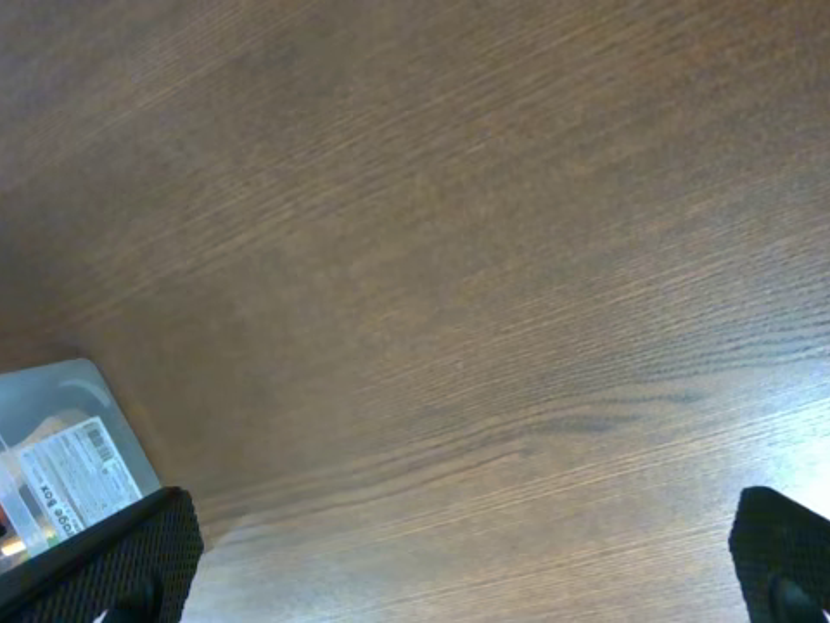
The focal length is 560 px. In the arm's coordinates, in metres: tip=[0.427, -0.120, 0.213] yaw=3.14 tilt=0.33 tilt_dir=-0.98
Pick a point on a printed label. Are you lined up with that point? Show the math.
Printed label: pixel (80, 481)
Where the gripper would land: (535, 311)
Gap right in the image ≈ -0.254 m
Gap up in the image ≈ -0.100 m
Image right, in the arm's axes = (cos(yaw), sin(yaw)) = (cos(3.14), sin(3.14)) = (-1.000, 0.002)
Image up, in the arm's axes = (-sin(yaw), cos(yaw)) = (-0.002, -1.000)
Move = gap right * image right + gap up * image up = -0.254 * (-1.000, 0.002) + (-0.100) * (-0.002, -1.000) = (0.254, 0.099) m
Target = tip + move = (0.427, -0.120) + (0.254, 0.099) = (0.681, -0.021) m
Length of the move = sqrt(0.254^2 + 0.099^2) = 0.273 m
Lined up (within 0.02 m)? 0.273 >= 0.02, so no
